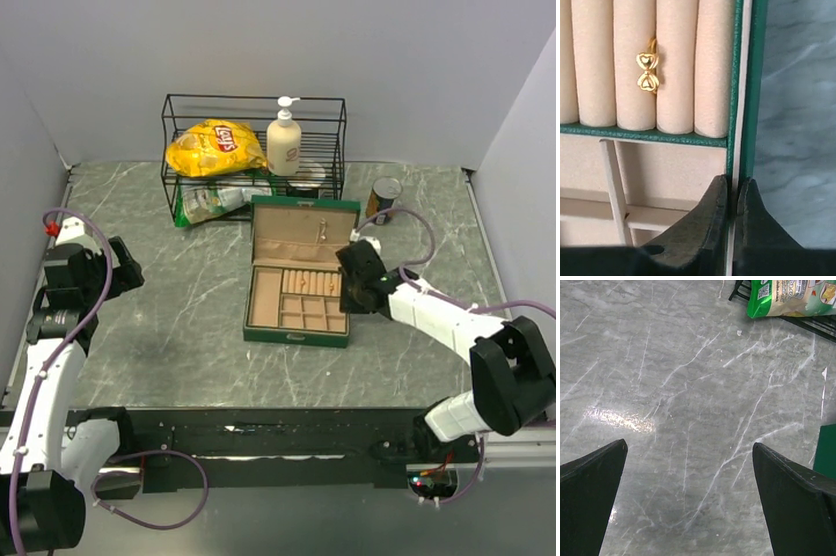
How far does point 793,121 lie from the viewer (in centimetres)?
18.8

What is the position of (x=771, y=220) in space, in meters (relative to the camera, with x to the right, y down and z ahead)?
(0.020, 0.023, 0.094)

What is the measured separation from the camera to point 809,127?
7.37 inches

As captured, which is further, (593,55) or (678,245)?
(593,55)

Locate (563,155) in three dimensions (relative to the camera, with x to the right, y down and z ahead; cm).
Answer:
(-6.5, 0.9, 18.2)

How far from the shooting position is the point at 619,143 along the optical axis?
0.172 metres

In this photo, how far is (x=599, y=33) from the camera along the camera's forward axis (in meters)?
0.143

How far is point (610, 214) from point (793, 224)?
4.13 inches

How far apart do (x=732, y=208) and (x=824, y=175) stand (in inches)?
4.23

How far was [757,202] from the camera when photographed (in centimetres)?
11.0

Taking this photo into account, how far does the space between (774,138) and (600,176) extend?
0.094 meters

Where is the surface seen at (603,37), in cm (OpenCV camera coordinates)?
(-3.6, -3.9, 14.4)

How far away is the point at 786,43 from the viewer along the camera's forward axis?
17.8 cm

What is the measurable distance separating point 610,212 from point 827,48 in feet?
0.450

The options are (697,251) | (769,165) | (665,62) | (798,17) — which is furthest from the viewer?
(769,165)

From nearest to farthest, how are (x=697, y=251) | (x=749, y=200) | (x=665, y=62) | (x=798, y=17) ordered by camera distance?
(x=697, y=251)
(x=749, y=200)
(x=665, y=62)
(x=798, y=17)

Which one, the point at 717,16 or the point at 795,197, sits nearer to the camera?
the point at 717,16

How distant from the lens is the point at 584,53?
146 millimetres

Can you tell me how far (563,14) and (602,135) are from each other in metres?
0.050

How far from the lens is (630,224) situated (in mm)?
174

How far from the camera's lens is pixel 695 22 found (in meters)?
0.136

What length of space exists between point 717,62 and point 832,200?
0.115 metres

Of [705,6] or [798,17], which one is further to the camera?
[798,17]
